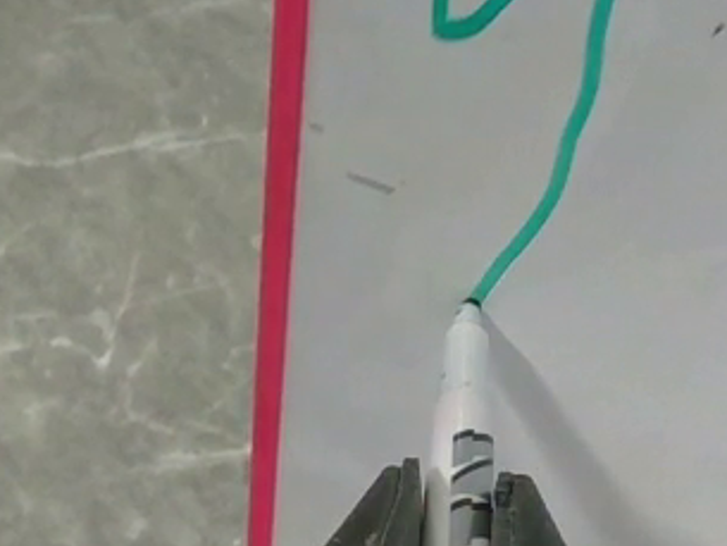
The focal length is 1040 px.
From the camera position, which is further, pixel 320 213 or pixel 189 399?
pixel 189 399

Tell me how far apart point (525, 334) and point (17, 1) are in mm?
362

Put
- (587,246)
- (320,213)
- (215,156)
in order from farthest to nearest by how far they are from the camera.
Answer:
1. (215,156)
2. (320,213)
3. (587,246)

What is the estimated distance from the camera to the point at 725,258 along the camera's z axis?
158 millimetres

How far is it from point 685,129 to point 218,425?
24.3 centimetres

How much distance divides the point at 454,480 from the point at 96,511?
0.245m

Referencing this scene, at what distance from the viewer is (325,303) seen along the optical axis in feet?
0.645

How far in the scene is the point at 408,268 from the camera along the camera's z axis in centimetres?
18.4

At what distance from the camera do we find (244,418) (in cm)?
36.2

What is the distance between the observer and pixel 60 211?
1.364 ft

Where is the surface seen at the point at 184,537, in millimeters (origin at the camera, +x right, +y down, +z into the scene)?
(-58, 88, 345)

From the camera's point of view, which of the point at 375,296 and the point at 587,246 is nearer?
the point at 587,246

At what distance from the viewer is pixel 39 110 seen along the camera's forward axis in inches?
17.35

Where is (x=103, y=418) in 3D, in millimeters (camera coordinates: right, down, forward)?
(-89, 51, 371)

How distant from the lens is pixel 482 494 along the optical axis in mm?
133

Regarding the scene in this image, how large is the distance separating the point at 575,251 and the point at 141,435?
234mm

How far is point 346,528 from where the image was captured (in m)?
0.119

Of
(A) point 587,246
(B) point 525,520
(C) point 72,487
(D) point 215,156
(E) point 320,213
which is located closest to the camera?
(B) point 525,520

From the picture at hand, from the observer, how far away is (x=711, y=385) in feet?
0.550

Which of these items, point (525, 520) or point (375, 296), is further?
point (375, 296)

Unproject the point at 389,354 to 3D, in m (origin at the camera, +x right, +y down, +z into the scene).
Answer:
(0.005, 0.015, 0.193)

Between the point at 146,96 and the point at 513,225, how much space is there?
0.961 ft

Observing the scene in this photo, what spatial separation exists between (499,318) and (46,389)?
0.802ft
